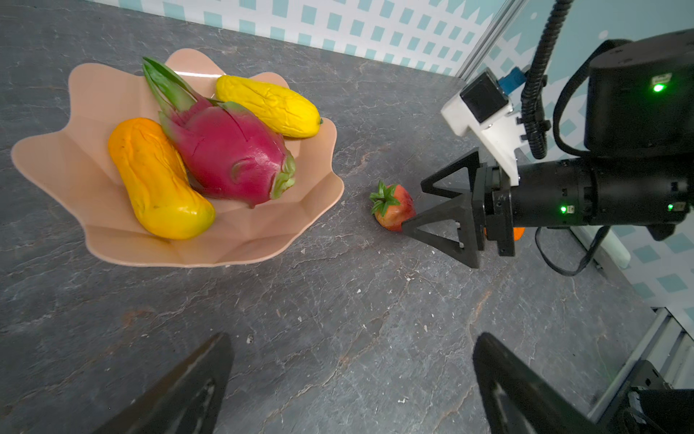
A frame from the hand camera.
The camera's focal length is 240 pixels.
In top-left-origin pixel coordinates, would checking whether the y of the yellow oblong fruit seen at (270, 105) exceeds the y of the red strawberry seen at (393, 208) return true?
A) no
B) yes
A
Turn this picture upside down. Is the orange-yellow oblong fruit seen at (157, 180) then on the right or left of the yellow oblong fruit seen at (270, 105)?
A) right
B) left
A
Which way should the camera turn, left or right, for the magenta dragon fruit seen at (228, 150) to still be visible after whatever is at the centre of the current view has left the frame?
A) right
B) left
B
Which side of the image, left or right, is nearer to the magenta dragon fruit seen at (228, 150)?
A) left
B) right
A
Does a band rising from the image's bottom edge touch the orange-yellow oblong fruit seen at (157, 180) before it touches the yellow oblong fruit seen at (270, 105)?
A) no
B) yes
B
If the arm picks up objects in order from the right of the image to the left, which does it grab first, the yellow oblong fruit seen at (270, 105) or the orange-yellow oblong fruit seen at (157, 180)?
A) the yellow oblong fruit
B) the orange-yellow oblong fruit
A
